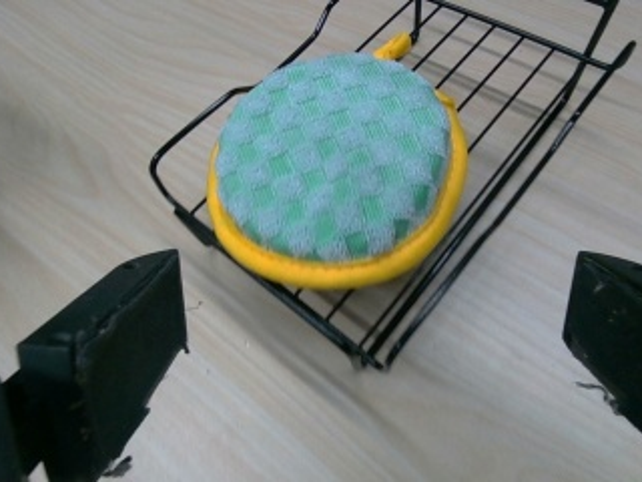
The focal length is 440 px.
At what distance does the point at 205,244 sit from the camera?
244mm

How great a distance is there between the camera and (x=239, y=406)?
8.14 inches

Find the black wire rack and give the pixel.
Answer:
(512,189)

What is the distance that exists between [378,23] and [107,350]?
30.3 centimetres

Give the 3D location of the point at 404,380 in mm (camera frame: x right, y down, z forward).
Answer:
(38, 64, 199)

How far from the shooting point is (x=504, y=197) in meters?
0.23

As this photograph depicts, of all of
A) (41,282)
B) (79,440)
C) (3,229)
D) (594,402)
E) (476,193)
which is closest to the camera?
(79,440)

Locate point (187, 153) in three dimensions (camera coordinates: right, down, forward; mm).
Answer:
(-85, -56, 282)

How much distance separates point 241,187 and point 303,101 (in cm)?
4.9

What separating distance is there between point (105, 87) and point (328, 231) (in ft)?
0.83

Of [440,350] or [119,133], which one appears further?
[119,133]

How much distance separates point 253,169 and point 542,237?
147 mm

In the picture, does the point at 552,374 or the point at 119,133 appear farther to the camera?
the point at 119,133

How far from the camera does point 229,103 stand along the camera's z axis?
0.29 meters

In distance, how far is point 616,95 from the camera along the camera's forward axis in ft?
0.81

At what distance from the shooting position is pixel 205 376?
0.709 ft

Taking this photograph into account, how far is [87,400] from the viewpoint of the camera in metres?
0.06

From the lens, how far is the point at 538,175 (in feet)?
0.76
